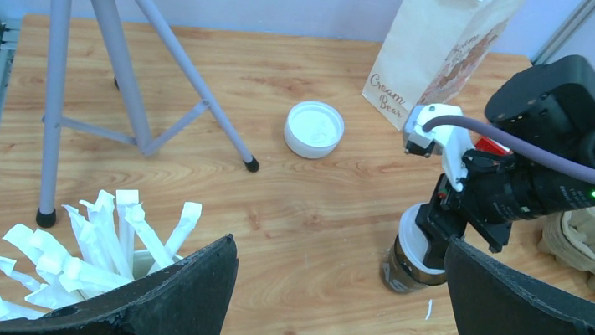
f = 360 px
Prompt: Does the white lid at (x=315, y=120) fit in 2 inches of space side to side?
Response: nope

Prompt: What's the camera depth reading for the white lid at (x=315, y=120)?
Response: The depth is 23.2 inches.

